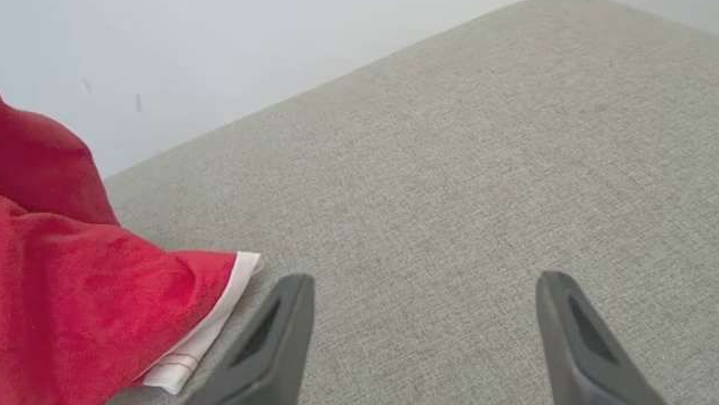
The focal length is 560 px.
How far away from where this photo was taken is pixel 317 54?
2.017 feet

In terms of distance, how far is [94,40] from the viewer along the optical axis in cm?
56.2

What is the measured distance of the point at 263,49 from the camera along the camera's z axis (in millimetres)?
601

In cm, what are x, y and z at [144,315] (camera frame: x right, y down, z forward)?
(-8.5, 4.5, 23.3)

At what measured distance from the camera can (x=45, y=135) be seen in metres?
0.227

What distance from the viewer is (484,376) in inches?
8.05

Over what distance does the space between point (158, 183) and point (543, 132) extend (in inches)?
10.34

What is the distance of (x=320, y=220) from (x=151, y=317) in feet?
0.327

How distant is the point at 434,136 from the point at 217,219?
0.442ft

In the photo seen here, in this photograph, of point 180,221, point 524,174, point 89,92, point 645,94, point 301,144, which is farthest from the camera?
point 89,92

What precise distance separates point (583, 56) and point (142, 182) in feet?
1.057

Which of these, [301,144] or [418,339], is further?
[301,144]

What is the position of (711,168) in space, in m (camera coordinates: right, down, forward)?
(0.167, -0.017, 0.247)

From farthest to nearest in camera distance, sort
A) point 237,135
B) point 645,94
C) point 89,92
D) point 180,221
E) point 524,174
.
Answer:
point 89,92, point 237,135, point 180,221, point 645,94, point 524,174

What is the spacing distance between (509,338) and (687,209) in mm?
103

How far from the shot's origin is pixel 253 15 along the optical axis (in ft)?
1.908

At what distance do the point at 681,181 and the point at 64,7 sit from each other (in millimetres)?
536

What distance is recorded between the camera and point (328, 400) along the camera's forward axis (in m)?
0.218

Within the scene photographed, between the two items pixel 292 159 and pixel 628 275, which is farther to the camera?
pixel 292 159

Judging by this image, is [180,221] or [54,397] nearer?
[54,397]

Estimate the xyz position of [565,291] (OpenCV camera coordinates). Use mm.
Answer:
(37, 16, 96)

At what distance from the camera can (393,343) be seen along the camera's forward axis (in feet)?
0.746

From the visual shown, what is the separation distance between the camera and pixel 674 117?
28.5 cm
